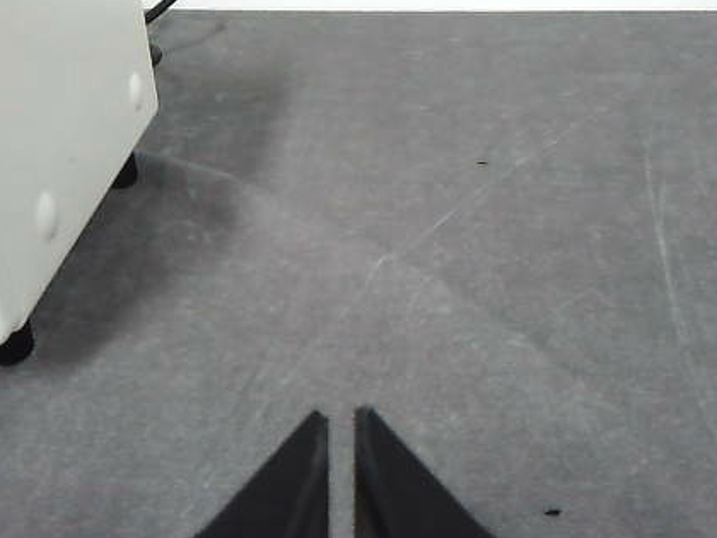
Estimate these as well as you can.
For this image, determine the depth of the surface at column 183, row 234. Give it in mm. Use a full sentence. -> The estimated depth of the surface at column 183, row 234 from the camera is 378 mm.
Which is the far one, the surface at column 299, row 11 or the surface at column 682, row 369? Use a full sentence. -> Depth comparison of the surface at column 299, row 11 and the surface at column 682, row 369: the farther is the surface at column 299, row 11.
Is the camera more than 1000 mm away from the surface at column 342, row 147? -> nope
Please tell me the depth of the surface at column 291, row 183 as seen from the camera. Give it in mm. Use a full sentence. -> The depth of the surface at column 291, row 183 is 422 mm.
Estimate how far from the lens the surface at column 217, row 356 is. Give it in mm. Use a full sentence. -> The distance from the camera to the surface at column 217, row 356 is 307 mm.
